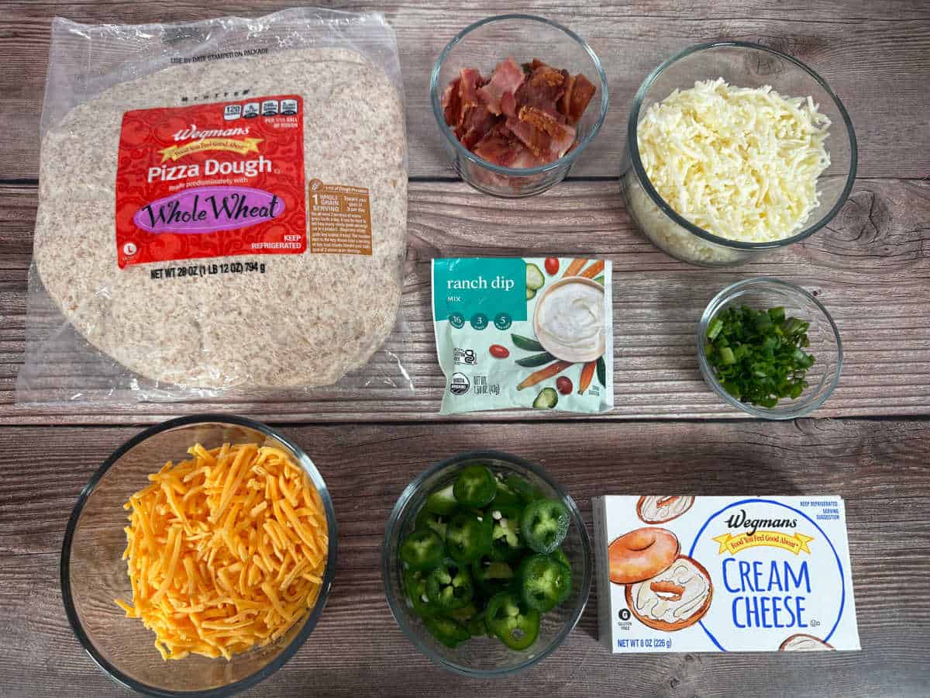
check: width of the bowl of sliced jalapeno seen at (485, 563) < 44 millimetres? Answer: No
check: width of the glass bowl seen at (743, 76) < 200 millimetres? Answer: Yes
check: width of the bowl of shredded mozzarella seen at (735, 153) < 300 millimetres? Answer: Yes
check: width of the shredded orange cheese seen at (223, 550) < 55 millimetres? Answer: No
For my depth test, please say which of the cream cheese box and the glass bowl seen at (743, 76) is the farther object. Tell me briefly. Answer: The glass bowl, by depth.
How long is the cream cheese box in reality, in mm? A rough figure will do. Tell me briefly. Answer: 122 millimetres.
